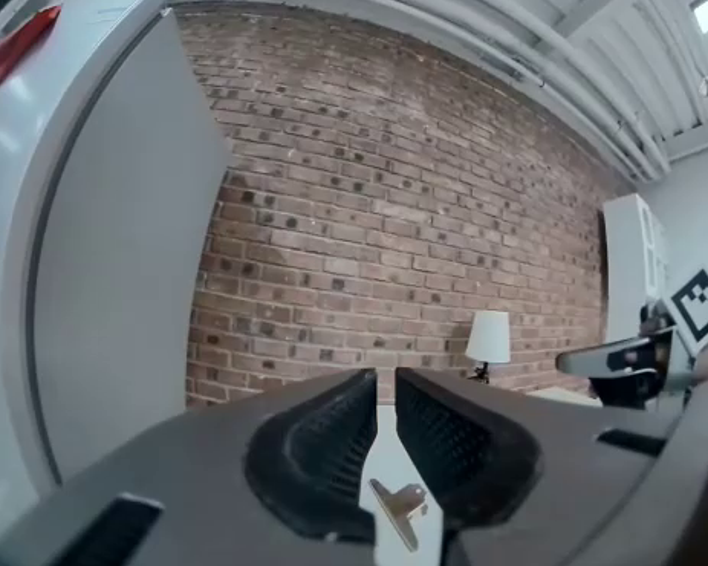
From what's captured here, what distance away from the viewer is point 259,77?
70.0 cm

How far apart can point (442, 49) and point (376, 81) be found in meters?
0.59

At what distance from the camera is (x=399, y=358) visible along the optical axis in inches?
31.40

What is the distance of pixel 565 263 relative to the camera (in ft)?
3.15

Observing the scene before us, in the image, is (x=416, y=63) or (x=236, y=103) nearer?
(x=236, y=103)

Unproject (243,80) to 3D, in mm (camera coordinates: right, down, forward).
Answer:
(-478, -800, 690)

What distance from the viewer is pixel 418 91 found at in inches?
32.11

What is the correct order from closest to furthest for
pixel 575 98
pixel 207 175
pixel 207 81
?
1. pixel 207 175
2. pixel 207 81
3. pixel 575 98

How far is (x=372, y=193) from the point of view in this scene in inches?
30.70

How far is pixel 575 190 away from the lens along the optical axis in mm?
1005

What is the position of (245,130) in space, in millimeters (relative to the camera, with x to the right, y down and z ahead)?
(-412, -539, 701)

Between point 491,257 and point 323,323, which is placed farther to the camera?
point 491,257

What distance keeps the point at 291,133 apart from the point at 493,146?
94.1 cm

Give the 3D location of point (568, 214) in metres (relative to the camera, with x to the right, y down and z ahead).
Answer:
(1.252, -0.368, 0.978)

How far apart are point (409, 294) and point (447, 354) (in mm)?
284

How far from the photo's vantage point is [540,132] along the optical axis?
95.9 centimetres

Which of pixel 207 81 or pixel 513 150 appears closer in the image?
pixel 207 81

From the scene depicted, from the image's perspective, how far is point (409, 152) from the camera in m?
0.80

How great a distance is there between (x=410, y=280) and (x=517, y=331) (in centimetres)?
58.8

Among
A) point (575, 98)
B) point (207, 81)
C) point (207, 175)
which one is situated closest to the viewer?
point (207, 175)

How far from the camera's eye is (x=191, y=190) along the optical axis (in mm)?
487

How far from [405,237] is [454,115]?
27.02 inches

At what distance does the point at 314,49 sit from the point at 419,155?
2.333ft
